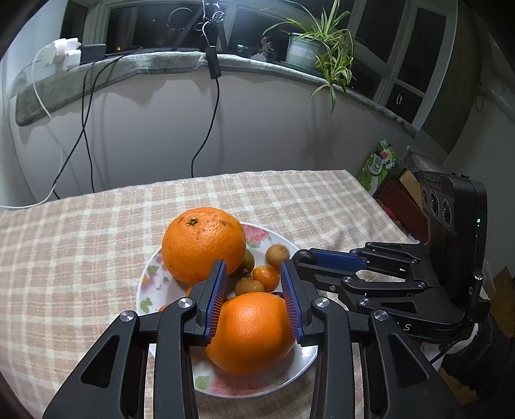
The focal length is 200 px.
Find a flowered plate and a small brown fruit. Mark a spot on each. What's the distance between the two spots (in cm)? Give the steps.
Flowered plate: pixel (299, 364), depth: about 12.9 cm
Small brown fruit: pixel (276, 254), depth: about 19.6 cm
Offset in the image plane: about 8.7 cm
Depth offset = 19.6 - 12.9 = 6.7 cm
Straight-line distance = sqrt(offset in the image plane^2 + depth offset^2) = sqrt(8.7^2 + 6.7^2) = 11.0 cm
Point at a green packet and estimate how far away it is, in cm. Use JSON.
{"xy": [378, 161], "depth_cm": 69.3}
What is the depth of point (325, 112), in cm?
49.1
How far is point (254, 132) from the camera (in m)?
0.465
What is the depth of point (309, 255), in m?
0.169
